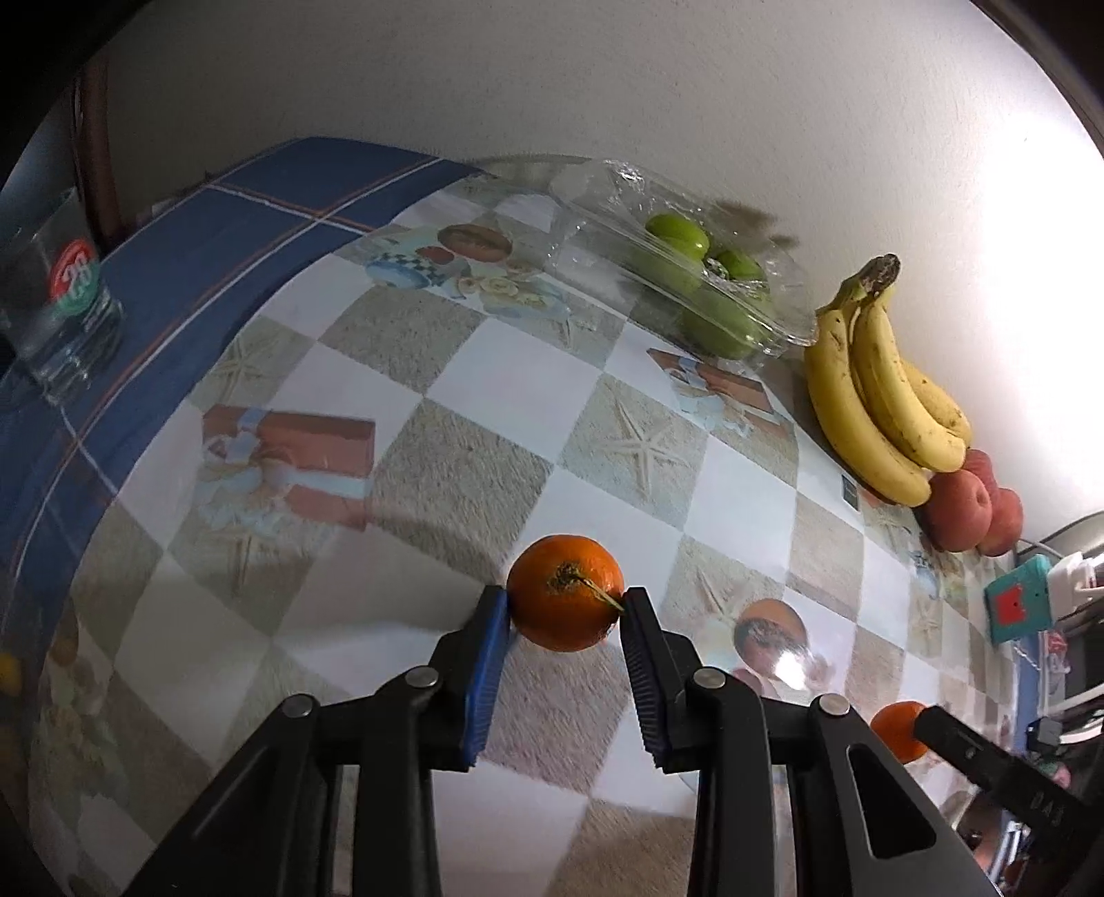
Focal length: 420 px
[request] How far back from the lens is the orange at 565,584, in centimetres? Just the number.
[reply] 11.6
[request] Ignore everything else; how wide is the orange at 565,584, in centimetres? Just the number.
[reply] 3.3
